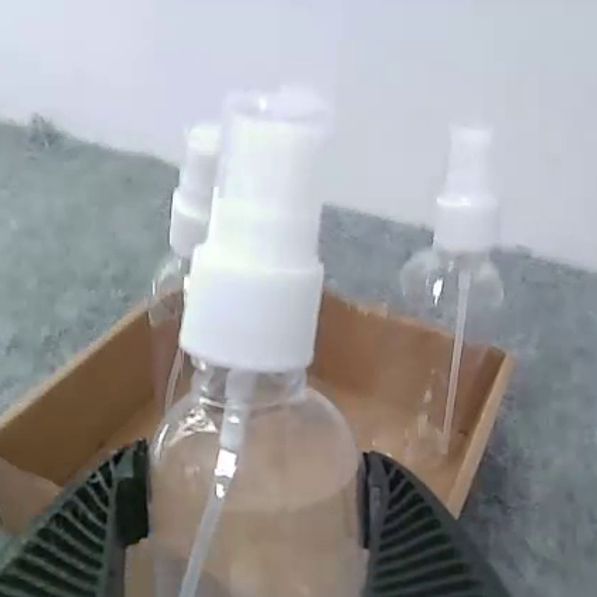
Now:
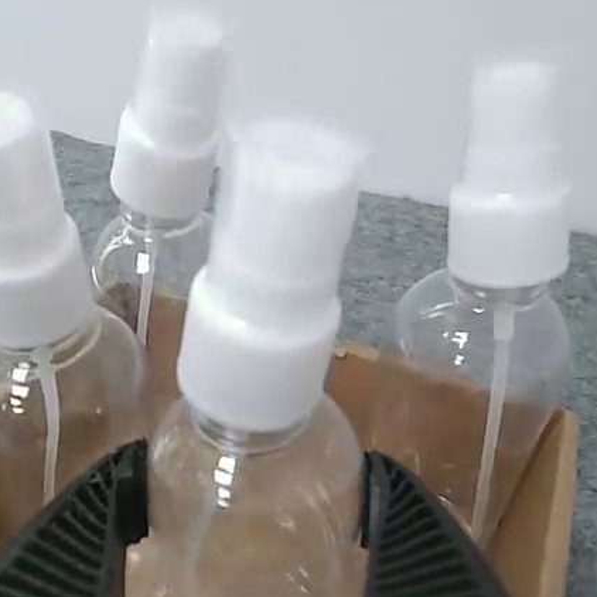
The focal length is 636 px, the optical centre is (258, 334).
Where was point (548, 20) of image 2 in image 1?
[533, 101]
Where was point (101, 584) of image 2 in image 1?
on the gripper
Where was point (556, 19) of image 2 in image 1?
[539, 100]
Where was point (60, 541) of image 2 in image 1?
on the gripper
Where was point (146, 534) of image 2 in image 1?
on the gripper
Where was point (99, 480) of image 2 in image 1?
on the gripper
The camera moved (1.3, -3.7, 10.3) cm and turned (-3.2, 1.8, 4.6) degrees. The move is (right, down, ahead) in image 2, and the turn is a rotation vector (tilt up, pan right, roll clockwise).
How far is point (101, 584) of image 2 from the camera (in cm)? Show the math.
Match in image 1: it moves with the camera, so can't triangulate
Estimated depth: about 9.1 cm
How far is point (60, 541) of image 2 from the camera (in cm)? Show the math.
Match in image 1: it moves with the camera, so can't triangulate
Estimated depth: about 9.7 cm
